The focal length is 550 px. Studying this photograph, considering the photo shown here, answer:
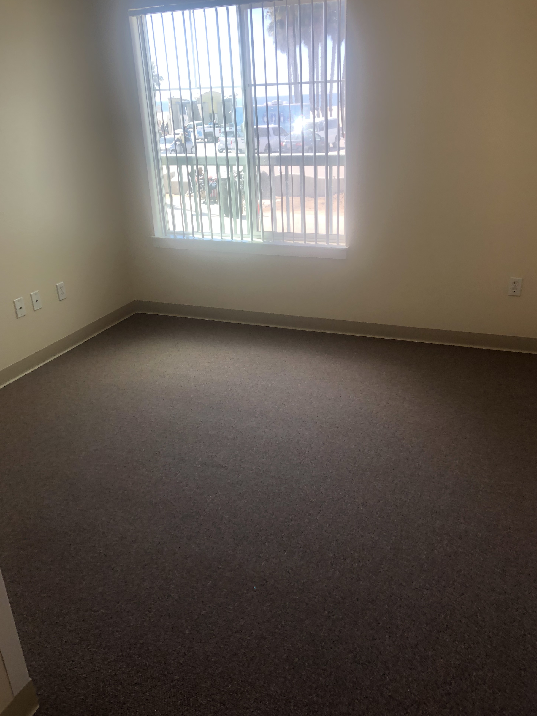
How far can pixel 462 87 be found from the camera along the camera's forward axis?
10.2 ft

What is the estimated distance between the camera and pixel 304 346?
3712 mm

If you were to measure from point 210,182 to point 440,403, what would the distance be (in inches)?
87.2

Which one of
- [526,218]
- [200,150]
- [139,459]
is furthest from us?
[200,150]

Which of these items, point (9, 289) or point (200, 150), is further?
point (200, 150)

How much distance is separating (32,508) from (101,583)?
573 mm

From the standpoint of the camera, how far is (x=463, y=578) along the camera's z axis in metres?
1.86

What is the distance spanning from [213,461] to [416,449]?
946 mm

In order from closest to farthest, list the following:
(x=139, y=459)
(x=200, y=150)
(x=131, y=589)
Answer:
1. (x=131, y=589)
2. (x=139, y=459)
3. (x=200, y=150)

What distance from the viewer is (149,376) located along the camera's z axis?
11.0 ft

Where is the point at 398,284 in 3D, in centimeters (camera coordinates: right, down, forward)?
(87, -49, 365)

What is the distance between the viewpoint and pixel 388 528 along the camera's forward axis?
209cm

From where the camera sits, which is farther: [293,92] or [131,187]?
[131,187]

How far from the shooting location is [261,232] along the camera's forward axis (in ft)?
12.8

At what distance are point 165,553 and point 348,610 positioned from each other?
2.26ft

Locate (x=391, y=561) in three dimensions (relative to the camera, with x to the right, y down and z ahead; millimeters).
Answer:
(433, 719, 1934)

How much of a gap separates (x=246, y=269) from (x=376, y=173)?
1.13 meters

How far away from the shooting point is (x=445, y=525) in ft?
6.87

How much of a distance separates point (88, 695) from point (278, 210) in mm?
3047

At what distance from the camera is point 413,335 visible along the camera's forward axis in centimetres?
374

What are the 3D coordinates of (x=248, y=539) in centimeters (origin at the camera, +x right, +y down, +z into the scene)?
(-7, 68, 206)

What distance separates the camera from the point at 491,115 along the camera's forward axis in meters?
3.10

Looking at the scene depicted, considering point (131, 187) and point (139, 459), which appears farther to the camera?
point (131, 187)
